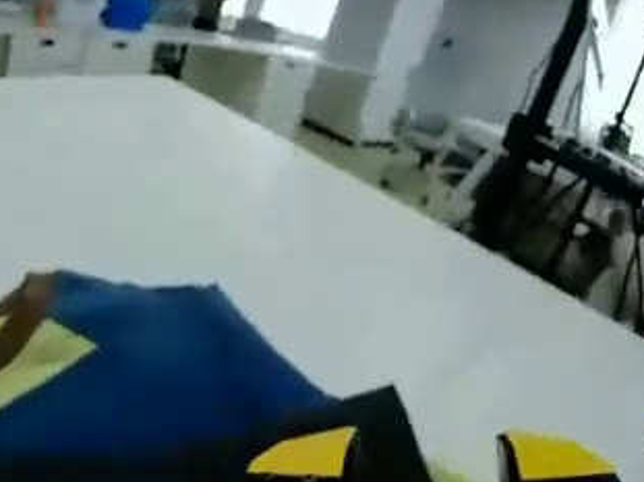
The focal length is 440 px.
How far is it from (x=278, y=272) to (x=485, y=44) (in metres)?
4.34

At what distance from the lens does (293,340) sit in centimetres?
26.0

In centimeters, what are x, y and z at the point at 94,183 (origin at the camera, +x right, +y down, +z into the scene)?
(-22.4, -5.5, 38.2)

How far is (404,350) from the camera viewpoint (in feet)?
0.90

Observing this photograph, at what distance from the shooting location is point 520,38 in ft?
11.90

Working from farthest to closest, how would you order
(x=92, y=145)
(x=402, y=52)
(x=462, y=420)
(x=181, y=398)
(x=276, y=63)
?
(x=402, y=52), (x=276, y=63), (x=92, y=145), (x=462, y=420), (x=181, y=398)

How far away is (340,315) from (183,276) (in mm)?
112

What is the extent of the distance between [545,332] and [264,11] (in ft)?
18.66

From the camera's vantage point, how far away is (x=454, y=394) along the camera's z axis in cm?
24.1

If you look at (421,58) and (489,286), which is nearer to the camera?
(489,286)

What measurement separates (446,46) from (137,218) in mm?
4470

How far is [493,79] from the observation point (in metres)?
3.84

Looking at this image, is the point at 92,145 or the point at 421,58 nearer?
the point at 92,145

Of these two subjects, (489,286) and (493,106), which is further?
(493,106)

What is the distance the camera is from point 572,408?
241mm

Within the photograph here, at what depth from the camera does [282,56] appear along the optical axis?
2.71 meters

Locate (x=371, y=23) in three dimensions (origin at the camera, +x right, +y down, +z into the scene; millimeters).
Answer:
(362, -1965, 3627)

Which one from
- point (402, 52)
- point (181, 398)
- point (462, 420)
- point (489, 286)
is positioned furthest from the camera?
point (402, 52)

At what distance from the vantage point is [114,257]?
0.29 m

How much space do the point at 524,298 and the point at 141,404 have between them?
1.117 feet

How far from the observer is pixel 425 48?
12.892ft

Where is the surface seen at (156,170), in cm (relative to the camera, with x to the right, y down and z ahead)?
(-17.9, -7.3, 44.0)

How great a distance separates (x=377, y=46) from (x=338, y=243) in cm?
368.9
